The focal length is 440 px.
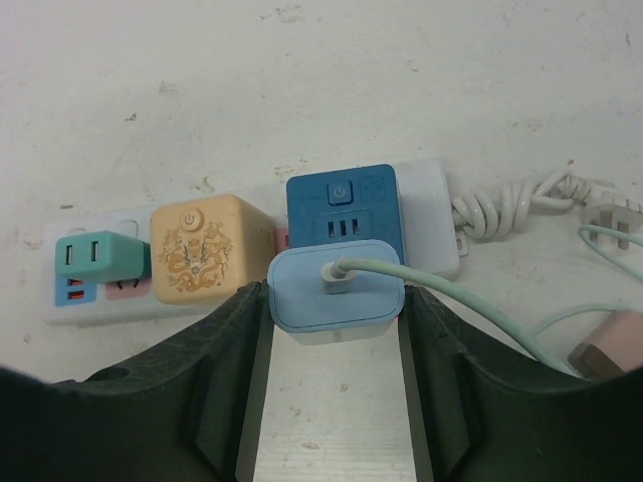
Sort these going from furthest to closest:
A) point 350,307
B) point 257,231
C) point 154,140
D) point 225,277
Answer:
1. point 154,140
2. point 257,231
3. point 225,277
4. point 350,307

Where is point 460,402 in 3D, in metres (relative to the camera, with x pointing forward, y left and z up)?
(0.071, -0.023, -0.027)

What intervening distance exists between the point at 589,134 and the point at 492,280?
0.124m

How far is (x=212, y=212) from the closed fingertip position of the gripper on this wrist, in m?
0.120

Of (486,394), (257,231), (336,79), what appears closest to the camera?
(486,394)

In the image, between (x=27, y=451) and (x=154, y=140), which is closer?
(x=27, y=451)

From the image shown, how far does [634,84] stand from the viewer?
0.292 m

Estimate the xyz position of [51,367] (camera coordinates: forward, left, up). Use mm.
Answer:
(350, 211, -99)

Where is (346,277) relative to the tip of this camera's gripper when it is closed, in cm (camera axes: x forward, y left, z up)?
(-1.6, -0.3, 0.7)

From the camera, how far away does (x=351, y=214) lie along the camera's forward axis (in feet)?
0.741

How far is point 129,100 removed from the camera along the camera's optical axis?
38.3 centimetres

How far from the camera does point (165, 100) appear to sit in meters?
0.375

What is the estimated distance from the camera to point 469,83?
0.318 m

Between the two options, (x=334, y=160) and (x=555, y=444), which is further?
(x=334, y=160)

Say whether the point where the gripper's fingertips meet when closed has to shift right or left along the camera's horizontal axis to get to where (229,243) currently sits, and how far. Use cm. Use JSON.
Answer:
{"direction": "left", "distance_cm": 5.4}

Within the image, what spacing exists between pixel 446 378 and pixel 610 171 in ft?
0.908

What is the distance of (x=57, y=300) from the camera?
12.78 inches

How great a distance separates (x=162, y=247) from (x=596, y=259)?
0.271 m

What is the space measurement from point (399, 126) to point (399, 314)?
0.219m

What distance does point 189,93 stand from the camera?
1.215ft

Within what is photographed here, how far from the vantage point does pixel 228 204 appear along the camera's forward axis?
0.243m

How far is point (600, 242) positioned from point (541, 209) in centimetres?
4.3

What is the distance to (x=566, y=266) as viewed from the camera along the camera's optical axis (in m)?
0.280

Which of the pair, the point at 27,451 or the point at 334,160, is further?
the point at 334,160

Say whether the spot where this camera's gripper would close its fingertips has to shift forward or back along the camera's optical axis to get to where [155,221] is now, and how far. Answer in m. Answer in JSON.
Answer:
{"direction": "forward", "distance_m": 0.102}

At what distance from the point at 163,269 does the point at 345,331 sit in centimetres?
14.3

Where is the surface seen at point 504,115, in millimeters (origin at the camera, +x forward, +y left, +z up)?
(308, -133, 91)
